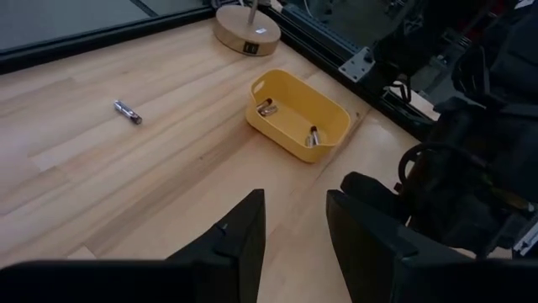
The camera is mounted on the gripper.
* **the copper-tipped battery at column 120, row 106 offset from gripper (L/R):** left: 21.3 centimetres
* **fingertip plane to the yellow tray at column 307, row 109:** 36.9 centimetres
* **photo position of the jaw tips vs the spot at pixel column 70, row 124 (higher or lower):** lower
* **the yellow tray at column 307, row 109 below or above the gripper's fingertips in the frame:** above
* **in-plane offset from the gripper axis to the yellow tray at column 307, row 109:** right: 5.1 centimetres; down: 3.3 centimetres
